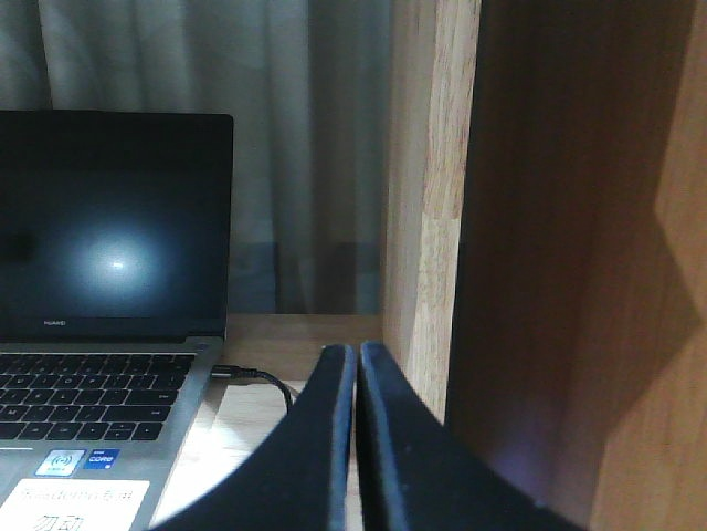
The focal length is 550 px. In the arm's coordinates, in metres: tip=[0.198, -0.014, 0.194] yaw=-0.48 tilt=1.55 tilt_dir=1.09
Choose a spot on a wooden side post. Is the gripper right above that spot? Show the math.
Wooden side post: pixel (431, 199)
Going straight down, the gripper lands: below the picture
Offset right in the picture ≈ 0.038 m
Offset up in the picture ≈ 0.138 m
Picture right, in the arm's axes = (cos(yaw), sin(yaw)) = (cos(-0.48), sin(-0.48)) = (0.887, -0.462)
Picture up, in the arm's axes = (-sin(yaw), cos(yaw)) = (0.462, 0.887)
Move = offset right × picture right + offset up × picture up = 0.038 × (0.887, -0.462) + 0.138 × (0.462, 0.887) = (0.097, 0.105) m
Target = tip + move = (0.198, -0.014) + (0.097, 0.105) = (0.295, 0.091) m
Distance to move = √(0.097² + 0.105²) = 0.143 m
Lined up (within 0.02 m)? 0.143 ≥ 0.02, so no
